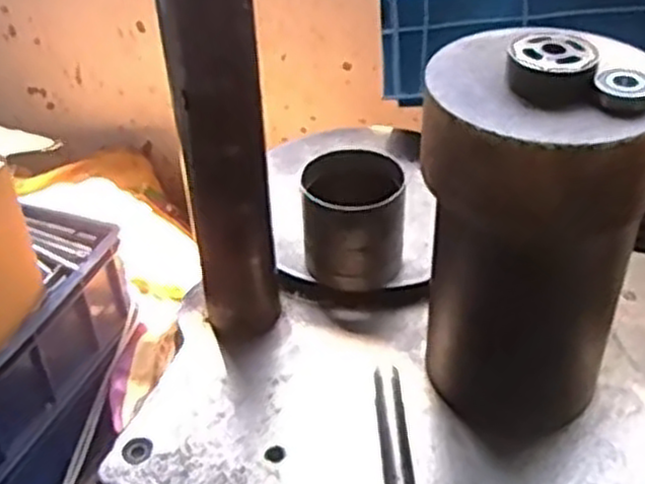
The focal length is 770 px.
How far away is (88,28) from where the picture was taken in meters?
1.239

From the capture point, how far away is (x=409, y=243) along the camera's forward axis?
0.695 metres

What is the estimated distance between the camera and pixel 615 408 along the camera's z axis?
58.8cm

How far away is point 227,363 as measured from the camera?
2.071ft

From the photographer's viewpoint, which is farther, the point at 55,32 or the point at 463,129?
the point at 55,32

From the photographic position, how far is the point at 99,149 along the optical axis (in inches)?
54.82

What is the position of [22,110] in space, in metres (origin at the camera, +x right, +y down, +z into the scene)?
(-0.560, -0.246, 1.416)

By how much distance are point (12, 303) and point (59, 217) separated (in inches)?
7.35

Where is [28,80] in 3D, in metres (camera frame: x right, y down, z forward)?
(-0.530, -0.291, 1.364)

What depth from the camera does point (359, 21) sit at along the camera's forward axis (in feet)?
3.581

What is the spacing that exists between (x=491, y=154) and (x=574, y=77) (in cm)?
7.4

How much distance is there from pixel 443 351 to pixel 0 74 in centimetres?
112.0

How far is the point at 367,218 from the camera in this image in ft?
2.039

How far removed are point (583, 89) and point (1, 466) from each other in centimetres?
77.2

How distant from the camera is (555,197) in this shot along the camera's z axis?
434 mm

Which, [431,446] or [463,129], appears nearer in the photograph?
[463,129]

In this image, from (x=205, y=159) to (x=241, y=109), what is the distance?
51mm

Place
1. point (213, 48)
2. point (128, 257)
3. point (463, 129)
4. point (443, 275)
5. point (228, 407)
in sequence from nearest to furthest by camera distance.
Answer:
point (463, 129) < point (213, 48) < point (443, 275) < point (228, 407) < point (128, 257)

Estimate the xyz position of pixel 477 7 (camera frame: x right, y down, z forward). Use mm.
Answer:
(150, -227, 737)

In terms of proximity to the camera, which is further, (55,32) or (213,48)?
(55,32)

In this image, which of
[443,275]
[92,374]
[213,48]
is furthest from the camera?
[92,374]

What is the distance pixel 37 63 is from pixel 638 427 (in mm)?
1144

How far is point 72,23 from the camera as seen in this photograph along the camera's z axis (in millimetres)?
1251
